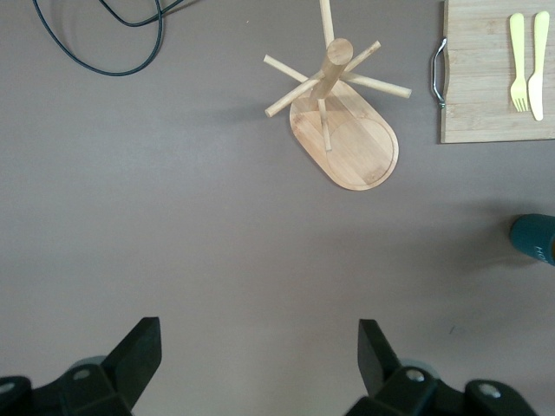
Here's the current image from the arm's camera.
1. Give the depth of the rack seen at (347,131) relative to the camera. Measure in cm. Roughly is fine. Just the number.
59
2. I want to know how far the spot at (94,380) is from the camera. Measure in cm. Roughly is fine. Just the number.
10
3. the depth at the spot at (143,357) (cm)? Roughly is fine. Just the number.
13
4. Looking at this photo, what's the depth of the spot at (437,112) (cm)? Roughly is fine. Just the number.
60
